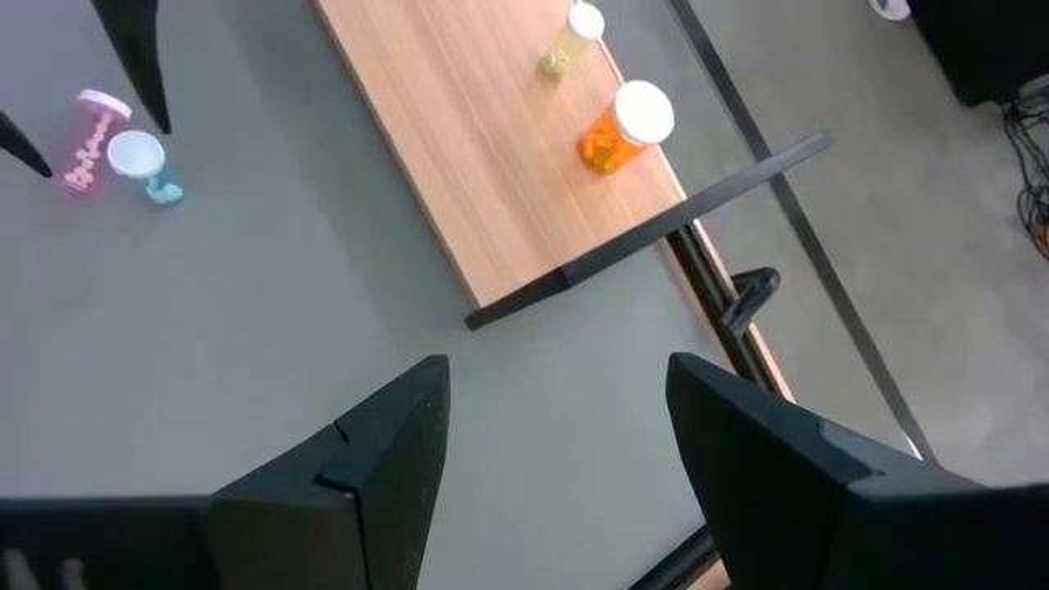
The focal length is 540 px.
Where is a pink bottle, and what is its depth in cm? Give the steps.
Pixel: (104, 115)
Opposite edges: (69, 187), (108, 95)
Size in pixels = sqrt((108 - 69)**2 + (187 - 95)**2) = 100 px
Actual size ~ 6.3 cm
Depth = focal length * actual size / size in pixels = 540 * 6.3 / 100 = 34.0 cm
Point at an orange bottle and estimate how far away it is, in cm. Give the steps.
Pixel: (631, 128)
Opposite edges: (589, 166), (663, 93)
Size in pixels = sqrt((663 - 589)**2 + (166 - 93)**2) = 104 px
Actual size ~ 7.3 cm
Depth = focal length * actual size / size in pixels = 540 * 7.3 / 104 = 37.9 cm
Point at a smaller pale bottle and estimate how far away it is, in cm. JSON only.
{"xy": [592, 25], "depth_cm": 36.1}
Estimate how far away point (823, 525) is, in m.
0.062
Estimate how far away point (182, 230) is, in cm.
35.3
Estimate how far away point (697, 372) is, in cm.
9.5
